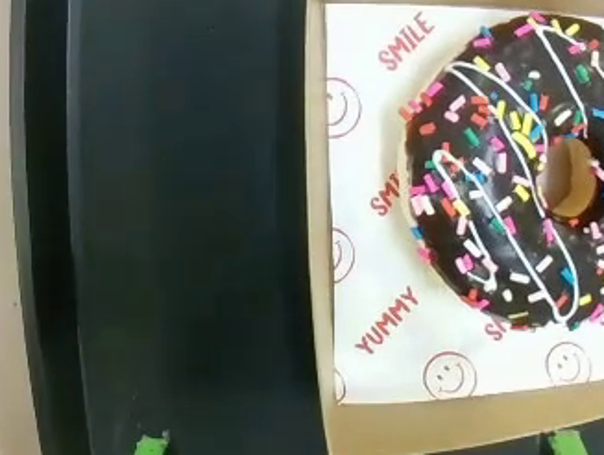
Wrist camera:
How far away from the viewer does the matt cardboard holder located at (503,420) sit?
20.2 centimetres.

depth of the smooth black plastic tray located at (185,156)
19.4 centimetres.

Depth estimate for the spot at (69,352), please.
19.7 centimetres.

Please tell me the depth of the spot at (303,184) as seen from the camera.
19.7 centimetres.

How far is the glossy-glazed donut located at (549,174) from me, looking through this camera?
19.3 centimetres.

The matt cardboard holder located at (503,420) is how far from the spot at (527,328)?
3.2 centimetres.

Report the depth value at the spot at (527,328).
19.5 centimetres.

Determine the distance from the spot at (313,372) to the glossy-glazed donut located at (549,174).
9.5 centimetres.

